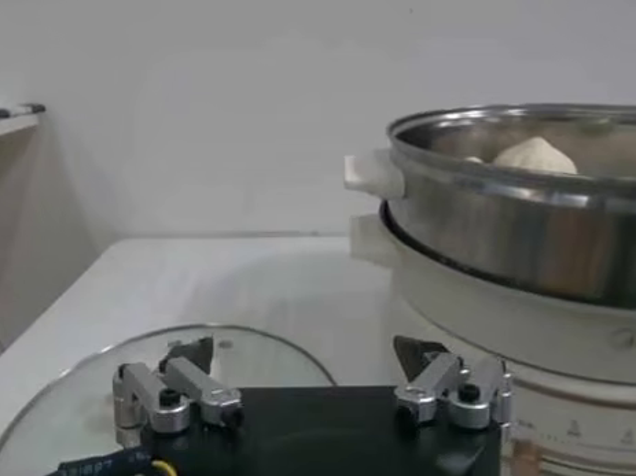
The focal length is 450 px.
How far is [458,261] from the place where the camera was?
0.978 feet

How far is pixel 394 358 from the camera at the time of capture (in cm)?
45.0

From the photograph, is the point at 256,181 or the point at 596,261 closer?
the point at 596,261

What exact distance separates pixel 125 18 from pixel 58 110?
0.576ft

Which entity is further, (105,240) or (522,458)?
(105,240)

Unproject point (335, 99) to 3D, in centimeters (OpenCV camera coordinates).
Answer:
(2.4, -19.9, 65.1)

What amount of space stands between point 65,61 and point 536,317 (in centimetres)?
67.9

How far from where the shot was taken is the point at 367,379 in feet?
1.39

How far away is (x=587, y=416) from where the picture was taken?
0.29 metres

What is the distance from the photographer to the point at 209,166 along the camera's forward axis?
68.9 centimetres

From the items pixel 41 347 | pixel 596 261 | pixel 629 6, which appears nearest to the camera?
pixel 596 261

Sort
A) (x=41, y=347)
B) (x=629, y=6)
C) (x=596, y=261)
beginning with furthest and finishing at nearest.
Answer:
(x=629, y=6) → (x=41, y=347) → (x=596, y=261)

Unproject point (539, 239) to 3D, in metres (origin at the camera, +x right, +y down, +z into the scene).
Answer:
(0.122, 0.001, 0.260)

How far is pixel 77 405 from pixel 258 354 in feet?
0.55

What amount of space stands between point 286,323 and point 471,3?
0.47 meters

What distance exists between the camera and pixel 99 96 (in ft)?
2.12

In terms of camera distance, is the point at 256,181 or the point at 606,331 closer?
the point at 606,331

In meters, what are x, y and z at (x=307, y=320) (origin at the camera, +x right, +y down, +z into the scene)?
(-0.014, 0.093, 0.512)

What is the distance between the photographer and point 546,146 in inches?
16.74

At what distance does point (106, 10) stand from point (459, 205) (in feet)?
1.89

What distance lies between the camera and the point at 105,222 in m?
0.72

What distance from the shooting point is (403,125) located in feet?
1.36

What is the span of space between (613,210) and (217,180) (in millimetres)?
557
